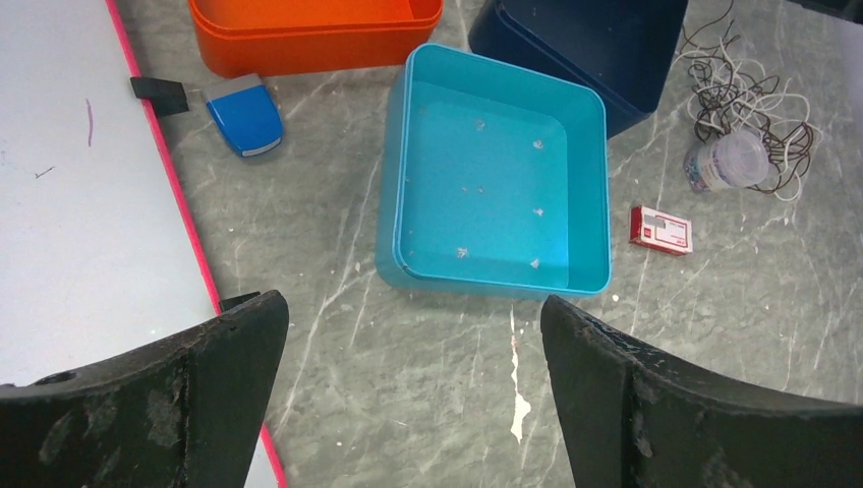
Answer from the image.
Prompt: To bring the blue eraser located at (241, 106) within the gripper's grasp, should the gripper travel toward the camera image's left side?
Response: yes

Prompt: Poking the blue eraser located at (241, 106) so it moves away from the image's vertical centre line: right or left side?
Response: right

